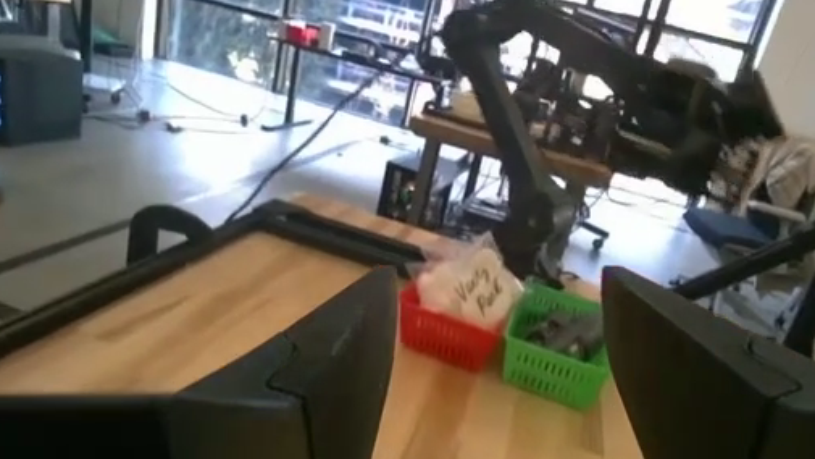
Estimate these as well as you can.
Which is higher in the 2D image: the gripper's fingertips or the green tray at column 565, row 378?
the gripper's fingertips
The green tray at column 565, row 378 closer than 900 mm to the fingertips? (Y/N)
Y
